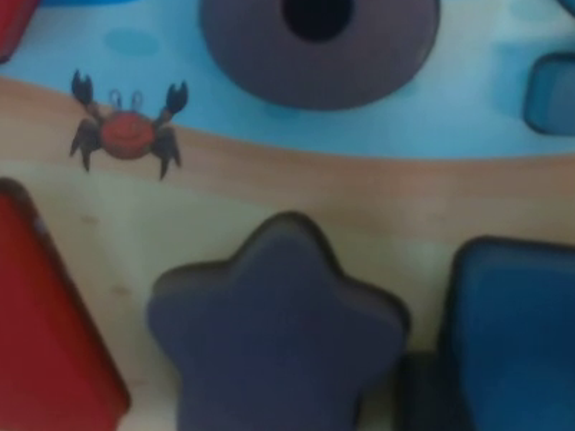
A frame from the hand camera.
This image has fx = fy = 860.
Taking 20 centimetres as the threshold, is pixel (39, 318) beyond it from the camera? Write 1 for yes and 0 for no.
0
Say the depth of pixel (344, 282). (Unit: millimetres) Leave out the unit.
115
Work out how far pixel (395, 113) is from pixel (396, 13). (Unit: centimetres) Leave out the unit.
1.3
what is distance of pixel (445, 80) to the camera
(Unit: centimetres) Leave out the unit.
11.1
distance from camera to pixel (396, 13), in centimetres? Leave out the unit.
10.5
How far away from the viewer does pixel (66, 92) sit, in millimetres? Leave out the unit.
113
